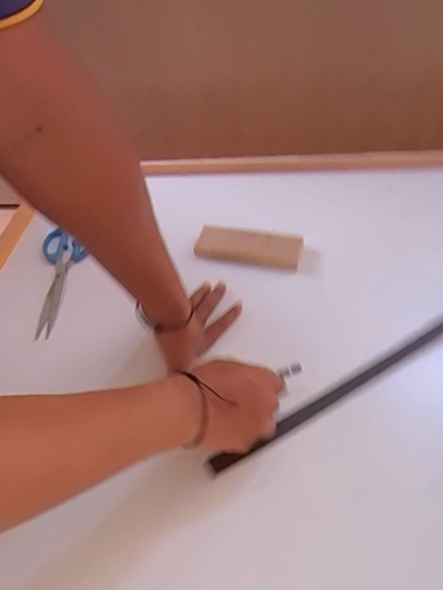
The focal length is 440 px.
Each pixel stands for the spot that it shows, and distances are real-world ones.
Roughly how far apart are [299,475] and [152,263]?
0.337m

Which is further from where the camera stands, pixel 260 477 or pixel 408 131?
pixel 408 131

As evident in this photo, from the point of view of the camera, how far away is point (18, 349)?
0.806 meters

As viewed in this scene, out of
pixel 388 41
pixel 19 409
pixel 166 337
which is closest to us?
pixel 19 409

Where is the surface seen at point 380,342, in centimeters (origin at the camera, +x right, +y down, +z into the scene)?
(24.3, 7.2, 67.9)

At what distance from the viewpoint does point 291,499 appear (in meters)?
0.553

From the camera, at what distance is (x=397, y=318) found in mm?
646

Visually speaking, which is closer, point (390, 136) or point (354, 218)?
point (354, 218)

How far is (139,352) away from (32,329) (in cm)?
20.0

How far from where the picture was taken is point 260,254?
2.025 ft

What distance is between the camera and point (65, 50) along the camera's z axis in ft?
0.860

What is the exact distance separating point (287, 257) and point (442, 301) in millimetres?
209

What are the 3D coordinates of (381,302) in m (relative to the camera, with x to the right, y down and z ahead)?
(0.246, 0.012, 0.682)

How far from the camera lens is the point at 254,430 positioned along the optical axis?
0.400 m

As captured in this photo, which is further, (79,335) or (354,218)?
(79,335)

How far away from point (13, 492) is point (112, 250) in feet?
0.663

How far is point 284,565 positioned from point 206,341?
29.2 cm

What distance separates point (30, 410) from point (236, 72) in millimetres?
898

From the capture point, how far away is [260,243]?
0.621 m

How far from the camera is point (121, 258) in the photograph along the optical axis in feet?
1.253

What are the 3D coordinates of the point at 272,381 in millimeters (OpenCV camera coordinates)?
(47, 79, 408)

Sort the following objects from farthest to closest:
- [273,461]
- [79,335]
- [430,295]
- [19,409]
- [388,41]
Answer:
[79,335], [388,41], [430,295], [273,461], [19,409]

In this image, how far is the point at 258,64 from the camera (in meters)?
0.932
